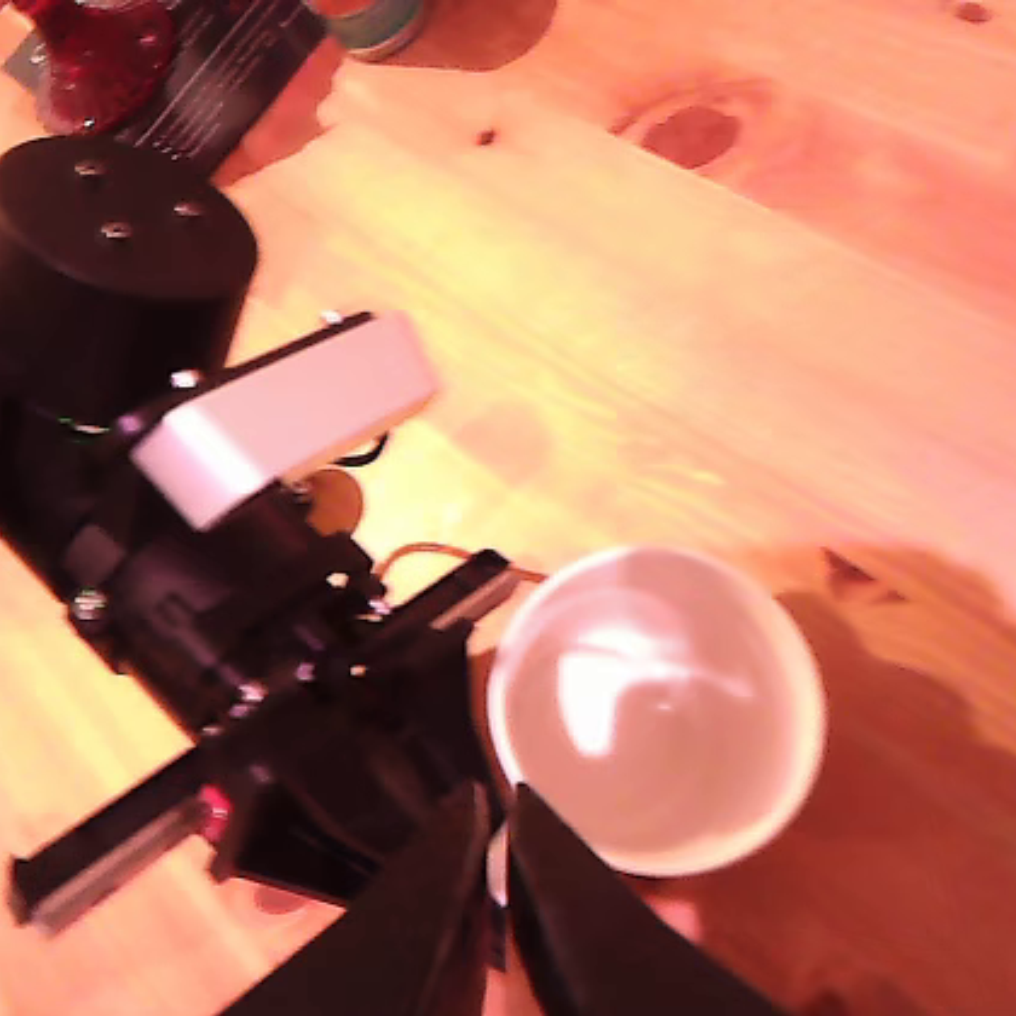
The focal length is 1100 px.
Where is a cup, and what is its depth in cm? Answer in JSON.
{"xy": [659, 702], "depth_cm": 29.6}
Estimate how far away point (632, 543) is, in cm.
38.8
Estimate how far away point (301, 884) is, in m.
0.284
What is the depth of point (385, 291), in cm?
47.2
